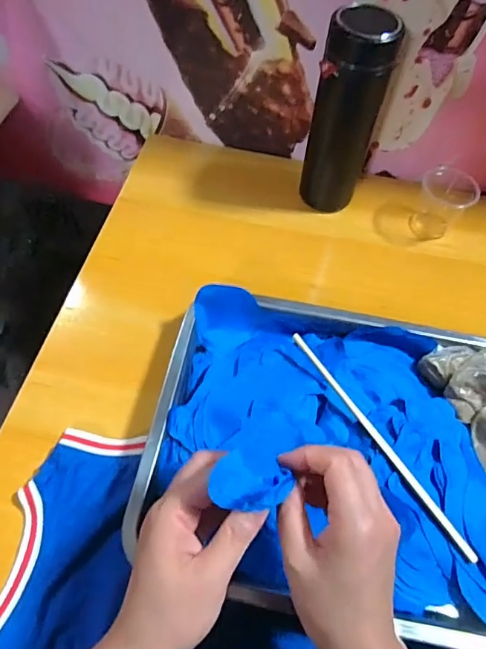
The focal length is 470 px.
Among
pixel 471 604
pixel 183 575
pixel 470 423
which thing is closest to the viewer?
pixel 183 575

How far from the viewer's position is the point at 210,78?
614 millimetres

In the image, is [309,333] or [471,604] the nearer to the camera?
[471,604]

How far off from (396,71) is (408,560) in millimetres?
532

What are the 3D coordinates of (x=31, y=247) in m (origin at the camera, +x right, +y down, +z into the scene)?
(-0.525, -0.191, 1.160)

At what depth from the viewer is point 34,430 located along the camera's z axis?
0.425m

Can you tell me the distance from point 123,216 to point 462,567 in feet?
1.654

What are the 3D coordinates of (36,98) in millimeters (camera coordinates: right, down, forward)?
(-309, -337, 698)

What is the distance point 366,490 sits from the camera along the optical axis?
27.5 centimetres

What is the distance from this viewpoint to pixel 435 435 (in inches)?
16.50

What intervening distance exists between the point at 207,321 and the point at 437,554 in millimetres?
283

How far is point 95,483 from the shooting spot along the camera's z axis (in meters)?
0.404

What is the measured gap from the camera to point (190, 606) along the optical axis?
0.253 metres

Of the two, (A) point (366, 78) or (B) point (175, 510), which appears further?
(A) point (366, 78)

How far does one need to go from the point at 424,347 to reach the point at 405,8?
37.0 centimetres

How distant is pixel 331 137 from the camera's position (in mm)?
554

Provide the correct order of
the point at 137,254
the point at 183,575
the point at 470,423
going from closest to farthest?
the point at 183,575 < the point at 470,423 < the point at 137,254

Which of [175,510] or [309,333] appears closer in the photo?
[175,510]

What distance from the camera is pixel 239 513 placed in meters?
0.276

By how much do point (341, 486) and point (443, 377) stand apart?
237mm

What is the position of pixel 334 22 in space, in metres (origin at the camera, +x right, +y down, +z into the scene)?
(0.091, -0.299, 0.464)

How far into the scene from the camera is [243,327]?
0.470 meters

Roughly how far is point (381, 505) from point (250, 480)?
7.9 centimetres
